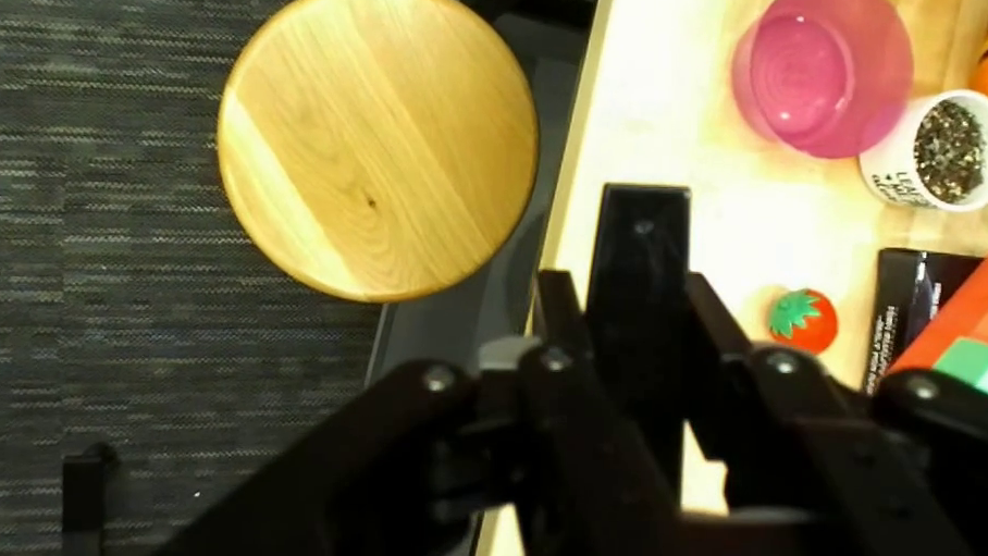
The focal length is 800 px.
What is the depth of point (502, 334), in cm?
153.2
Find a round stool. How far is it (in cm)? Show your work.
Location: (375, 141)
Opposite edges: (215, 141), (538, 141)
Apparent size = 538 − 215 = 323 px
Actual size ≈ 33.6 cm
Depth = focal length × actual size / apparent size = 800 × 33.6 / 323 = 83.2 cm
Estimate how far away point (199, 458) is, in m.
1.481
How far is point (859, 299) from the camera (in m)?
0.592
